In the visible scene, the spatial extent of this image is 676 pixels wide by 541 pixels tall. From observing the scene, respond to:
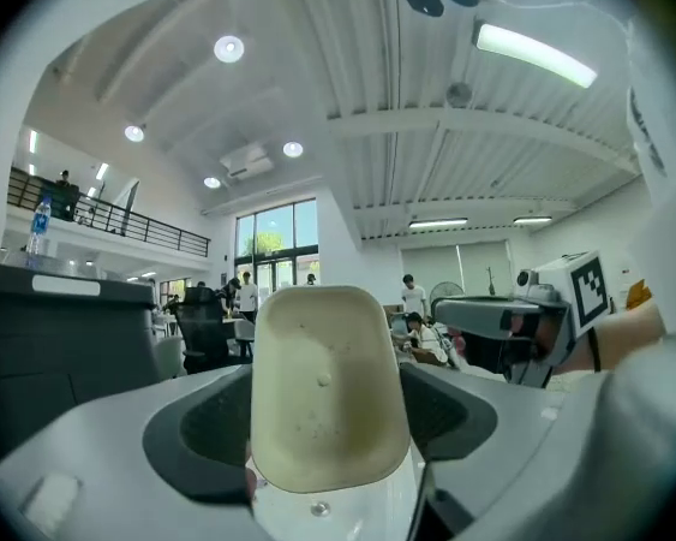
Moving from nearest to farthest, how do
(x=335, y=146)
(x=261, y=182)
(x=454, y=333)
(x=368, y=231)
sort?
(x=454, y=333) → (x=335, y=146) → (x=368, y=231) → (x=261, y=182)

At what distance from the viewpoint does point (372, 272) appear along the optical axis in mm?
4969

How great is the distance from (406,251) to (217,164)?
259.19 inches

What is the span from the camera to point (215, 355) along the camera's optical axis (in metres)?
1.378

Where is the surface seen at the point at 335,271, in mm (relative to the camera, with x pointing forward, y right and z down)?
(5072, -67, 16)

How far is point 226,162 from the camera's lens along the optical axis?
4.351 metres

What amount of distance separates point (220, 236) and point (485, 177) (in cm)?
758.8

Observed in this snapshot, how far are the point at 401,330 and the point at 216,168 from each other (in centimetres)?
744.5

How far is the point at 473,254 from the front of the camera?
15.610 ft

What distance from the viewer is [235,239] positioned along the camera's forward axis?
6.053 meters

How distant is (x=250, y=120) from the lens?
365.6 cm

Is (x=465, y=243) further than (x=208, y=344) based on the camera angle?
Yes

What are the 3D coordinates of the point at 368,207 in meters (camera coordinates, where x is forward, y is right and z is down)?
(3.198, 0.547, -1.148)

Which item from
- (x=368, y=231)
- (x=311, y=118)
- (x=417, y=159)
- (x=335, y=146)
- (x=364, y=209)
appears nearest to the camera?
(x=311, y=118)

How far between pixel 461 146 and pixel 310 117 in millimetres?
1739

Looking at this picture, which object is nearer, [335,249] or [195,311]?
[195,311]

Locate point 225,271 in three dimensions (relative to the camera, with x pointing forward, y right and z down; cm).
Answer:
(574.8, -396.4, -0.3)

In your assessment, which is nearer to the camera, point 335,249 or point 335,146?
point 335,146

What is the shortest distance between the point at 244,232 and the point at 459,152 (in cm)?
651.0

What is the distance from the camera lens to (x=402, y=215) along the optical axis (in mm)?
3203

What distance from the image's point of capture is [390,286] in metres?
4.863

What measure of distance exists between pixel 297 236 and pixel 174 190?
4.312 meters

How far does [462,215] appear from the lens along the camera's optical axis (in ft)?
11.239
